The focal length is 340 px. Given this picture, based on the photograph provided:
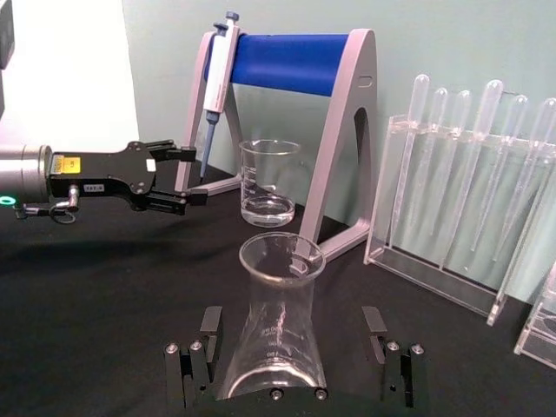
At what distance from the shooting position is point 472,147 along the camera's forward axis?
37.9 cm

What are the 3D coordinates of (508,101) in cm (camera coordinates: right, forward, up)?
(23.8, 34.6, 11.0)

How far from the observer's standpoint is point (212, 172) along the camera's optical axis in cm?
75.0

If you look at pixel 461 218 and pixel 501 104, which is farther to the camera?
pixel 461 218

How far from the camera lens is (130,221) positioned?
515 mm

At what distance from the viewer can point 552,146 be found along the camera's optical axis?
303 millimetres

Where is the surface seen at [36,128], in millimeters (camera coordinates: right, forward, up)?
(-634, 896, 214)

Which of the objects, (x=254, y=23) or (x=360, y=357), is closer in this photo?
(x=360, y=357)

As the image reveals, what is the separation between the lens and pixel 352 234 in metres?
0.478

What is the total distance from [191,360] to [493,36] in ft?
1.329

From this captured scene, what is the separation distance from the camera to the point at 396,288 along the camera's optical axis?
0.396 metres

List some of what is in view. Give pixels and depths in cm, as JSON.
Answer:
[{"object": "flask", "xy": [277, 329], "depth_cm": 17.9}]

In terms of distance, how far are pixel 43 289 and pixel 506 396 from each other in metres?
0.449

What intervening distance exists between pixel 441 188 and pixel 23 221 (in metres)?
0.581

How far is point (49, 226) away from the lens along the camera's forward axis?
49.0cm

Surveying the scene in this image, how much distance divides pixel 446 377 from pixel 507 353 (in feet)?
0.250

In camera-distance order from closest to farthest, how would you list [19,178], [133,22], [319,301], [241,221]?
1. [19,178]
2. [319,301]
3. [241,221]
4. [133,22]

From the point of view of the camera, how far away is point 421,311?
362 millimetres
